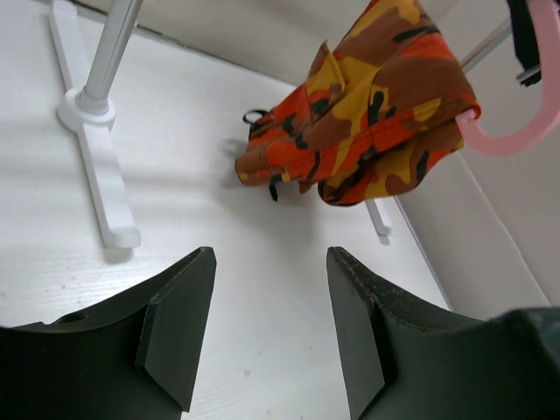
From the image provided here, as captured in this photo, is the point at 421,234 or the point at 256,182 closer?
the point at 256,182

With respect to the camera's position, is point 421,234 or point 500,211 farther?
point 421,234

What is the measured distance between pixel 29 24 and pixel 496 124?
2.582ft

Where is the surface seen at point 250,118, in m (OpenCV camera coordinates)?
(-0.055, -0.167, 0.594)

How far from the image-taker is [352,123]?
0.388 m

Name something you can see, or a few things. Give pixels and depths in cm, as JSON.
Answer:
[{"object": "trousers", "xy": [367, 105], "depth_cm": 37.8}]

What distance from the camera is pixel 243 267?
44.2cm

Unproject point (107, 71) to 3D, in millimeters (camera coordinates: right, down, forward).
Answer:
(-183, -150, 355)

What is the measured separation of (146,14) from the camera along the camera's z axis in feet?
1.863

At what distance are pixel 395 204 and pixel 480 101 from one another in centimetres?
26.7

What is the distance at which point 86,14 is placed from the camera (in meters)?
0.512

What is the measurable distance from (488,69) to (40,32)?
2.528ft

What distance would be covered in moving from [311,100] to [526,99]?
1.510ft

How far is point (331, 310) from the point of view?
491 mm

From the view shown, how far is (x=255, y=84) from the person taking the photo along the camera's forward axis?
0.682 metres

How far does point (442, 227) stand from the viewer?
74.3 centimetres

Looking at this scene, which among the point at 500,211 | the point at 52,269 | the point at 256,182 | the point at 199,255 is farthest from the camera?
the point at 500,211

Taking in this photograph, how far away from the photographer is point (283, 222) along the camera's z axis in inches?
20.74
